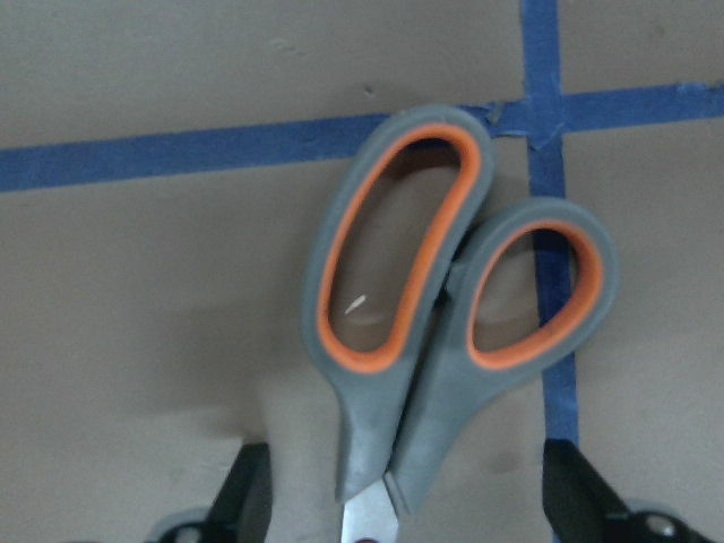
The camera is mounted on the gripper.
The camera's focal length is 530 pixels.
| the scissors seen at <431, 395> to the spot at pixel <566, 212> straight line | 0.060 m |
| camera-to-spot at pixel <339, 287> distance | 0.139 m |
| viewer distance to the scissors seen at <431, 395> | 0.143 m |
